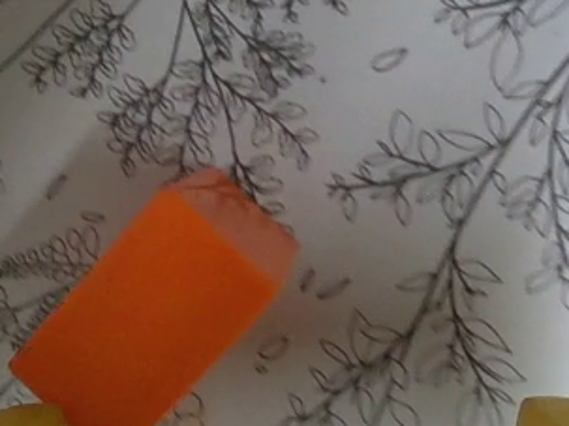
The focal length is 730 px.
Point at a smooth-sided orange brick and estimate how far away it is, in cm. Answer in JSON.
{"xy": [194, 269], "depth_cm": 9.0}
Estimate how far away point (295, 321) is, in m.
0.119
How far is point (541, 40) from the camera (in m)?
0.112
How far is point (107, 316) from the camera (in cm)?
9.1
